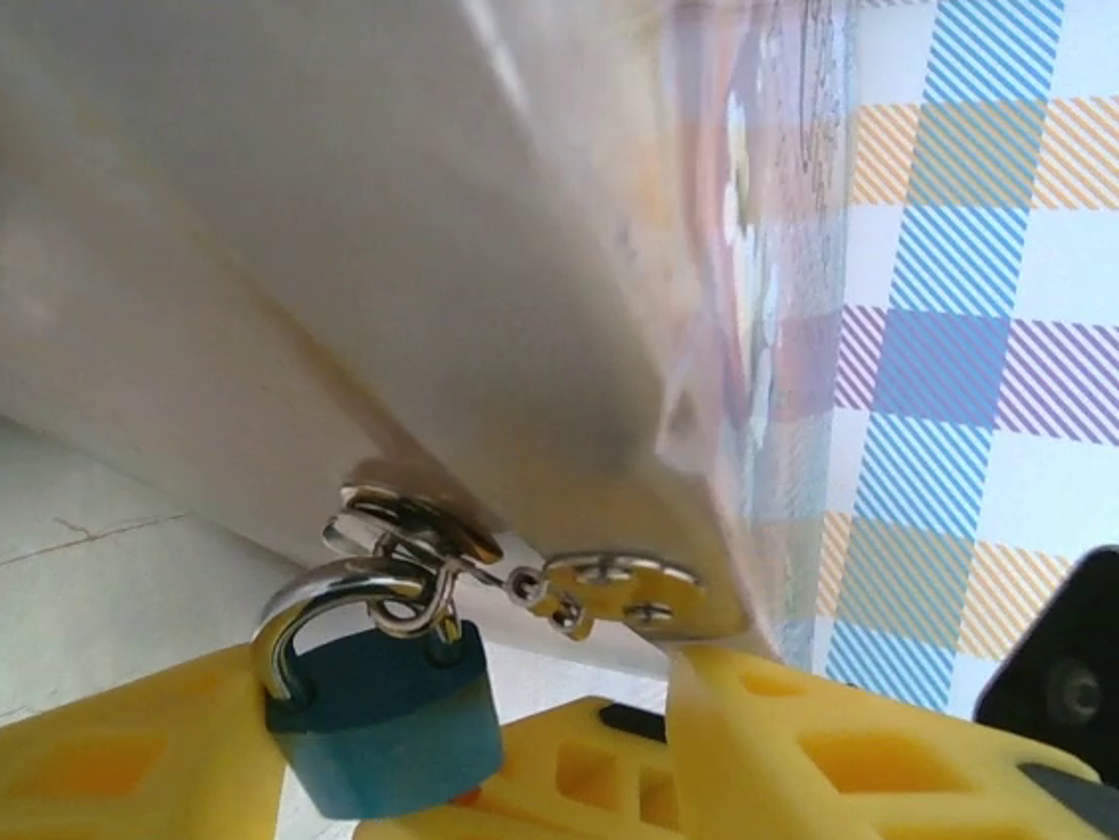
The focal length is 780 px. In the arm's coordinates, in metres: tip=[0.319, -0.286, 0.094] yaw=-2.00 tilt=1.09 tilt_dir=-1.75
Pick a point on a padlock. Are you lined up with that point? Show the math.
Padlock: pixel (381, 722)
Going straight down, the gripper lands at: (471, 684)
Error right in the image ~ -0.012 m
Error up in the image ~ 0.001 m
Image right, in the arm's axes = (cos(yaw), sin(yaw)) = (cos(-2.00), sin(-2.00)) = (-0.416, -0.909)
Image up, in the arm's axes = (-sin(yaw), cos(yaw)) = (0.909, -0.416)
Move = error right * image right + error up * image up = -0.012 * (-0.416, -0.909) + 0.001 * (0.909, -0.416) = (0.006, 0.010) m
Target = tip + move = (0.319, -0.286) + (0.006, 0.010) = (0.325, -0.276) m
Length of the move = sqrt(0.006**2 + 0.010**2) = 0.012 m
Lined up (within 0.02 m)? 0.012 < 0.02, so yes
